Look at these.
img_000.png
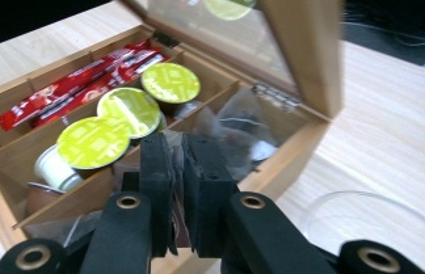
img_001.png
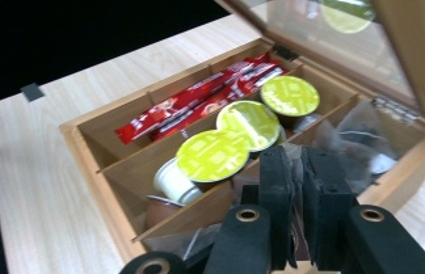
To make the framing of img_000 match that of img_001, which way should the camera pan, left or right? left
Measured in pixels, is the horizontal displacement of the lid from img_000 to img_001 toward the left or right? right
